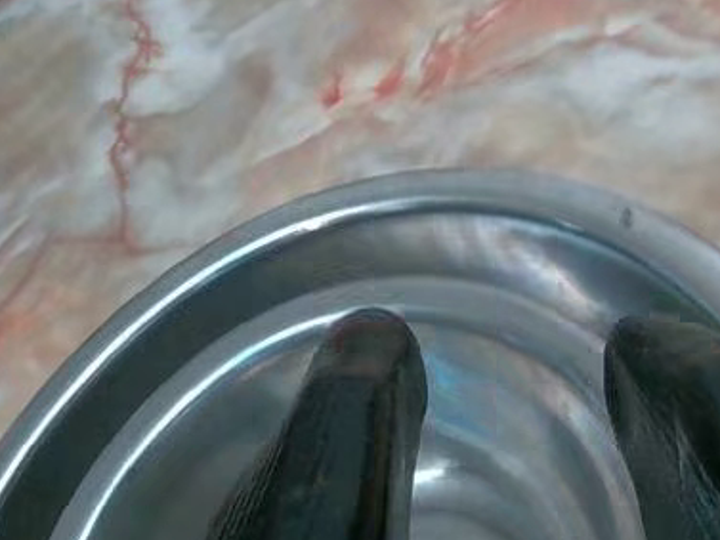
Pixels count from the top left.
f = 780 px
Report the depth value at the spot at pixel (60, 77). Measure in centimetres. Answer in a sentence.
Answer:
The camera is separated from the spot at pixel (60, 77) by 39.9 cm.
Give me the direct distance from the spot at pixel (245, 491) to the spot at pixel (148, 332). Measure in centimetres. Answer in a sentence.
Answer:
The distance of the spot at pixel (245, 491) from the spot at pixel (148, 332) is about 12.1 cm.
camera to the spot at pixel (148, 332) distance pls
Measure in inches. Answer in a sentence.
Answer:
The camera sees the spot at pixel (148, 332) at a depth of 7.2 in.
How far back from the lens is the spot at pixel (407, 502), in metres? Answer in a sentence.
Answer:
The estimated depth of the spot at pixel (407, 502) from the camera is 0.075 m.
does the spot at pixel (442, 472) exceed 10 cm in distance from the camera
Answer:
Yes.
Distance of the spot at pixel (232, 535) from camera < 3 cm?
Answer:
No.
